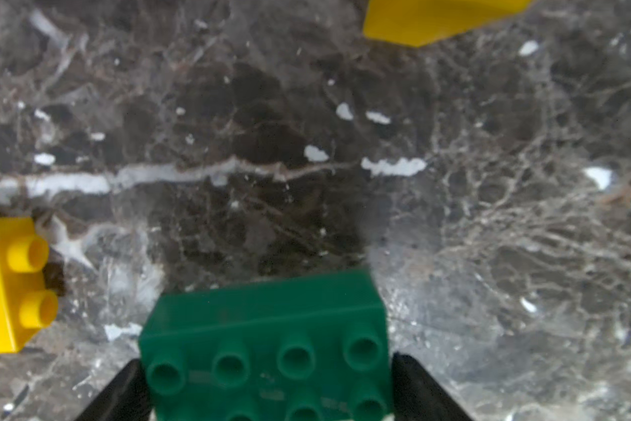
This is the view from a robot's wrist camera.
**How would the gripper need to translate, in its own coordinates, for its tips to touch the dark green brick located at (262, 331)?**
left by 0.0 inches; up by 0.7 inches; back by 0.1 inches

